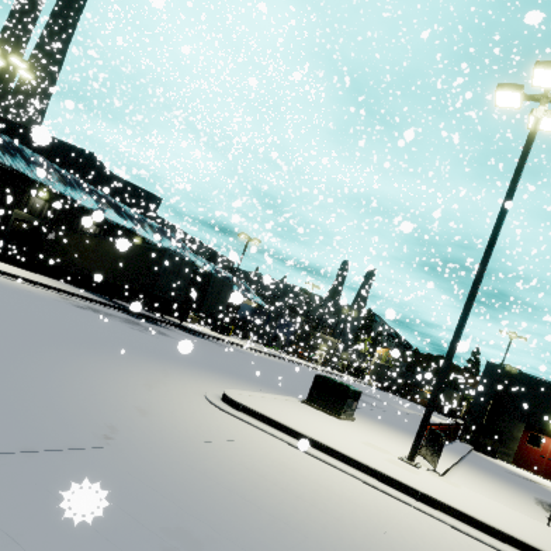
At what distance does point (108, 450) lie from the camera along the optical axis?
5.20 metres

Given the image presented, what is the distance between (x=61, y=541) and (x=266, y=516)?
241 centimetres

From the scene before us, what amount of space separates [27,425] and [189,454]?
80.3 inches

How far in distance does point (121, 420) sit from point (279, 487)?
8.19 feet

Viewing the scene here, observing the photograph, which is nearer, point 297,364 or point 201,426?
point 201,426

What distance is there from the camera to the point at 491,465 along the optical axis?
61.0 feet

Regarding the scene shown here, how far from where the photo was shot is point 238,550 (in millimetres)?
3890

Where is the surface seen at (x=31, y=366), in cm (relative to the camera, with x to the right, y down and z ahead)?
(-415, 161, 780)

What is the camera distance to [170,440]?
643 centimetres

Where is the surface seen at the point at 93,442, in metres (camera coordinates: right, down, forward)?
(-2.16, 2.02, 5.30)

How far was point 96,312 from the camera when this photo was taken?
2151cm

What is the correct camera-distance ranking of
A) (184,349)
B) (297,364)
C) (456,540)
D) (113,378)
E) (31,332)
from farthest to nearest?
(297,364), (31,332), (113,378), (456,540), (184,349)

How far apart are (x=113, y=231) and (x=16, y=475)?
41.4 m

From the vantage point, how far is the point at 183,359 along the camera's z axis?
16442mm

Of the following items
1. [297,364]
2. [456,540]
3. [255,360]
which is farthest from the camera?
[297,364]

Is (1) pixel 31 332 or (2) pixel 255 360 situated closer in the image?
(1) pixel 31 332

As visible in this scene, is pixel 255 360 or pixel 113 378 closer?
pixel 113 378

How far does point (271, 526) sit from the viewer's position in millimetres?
4644

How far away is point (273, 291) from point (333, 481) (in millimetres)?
63162

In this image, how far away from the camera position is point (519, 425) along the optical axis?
77.4ft

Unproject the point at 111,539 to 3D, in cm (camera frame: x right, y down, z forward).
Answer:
(-129, 210, 341)

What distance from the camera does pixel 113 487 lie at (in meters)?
4.29

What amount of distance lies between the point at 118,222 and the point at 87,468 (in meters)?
33.6
